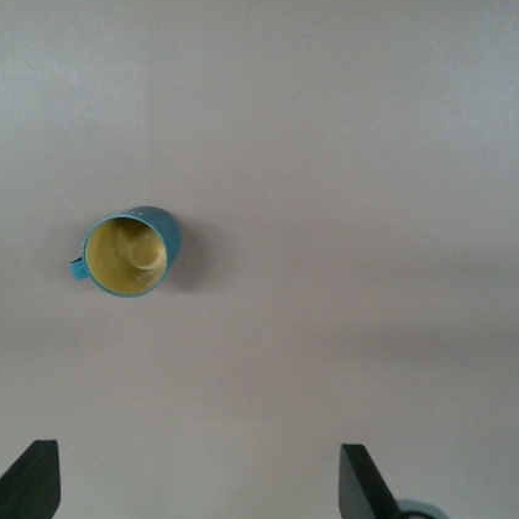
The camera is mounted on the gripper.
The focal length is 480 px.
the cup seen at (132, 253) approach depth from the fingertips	40 centimetres
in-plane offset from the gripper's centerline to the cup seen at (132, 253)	Left: 10 centimetres, then up: 4 centimetres
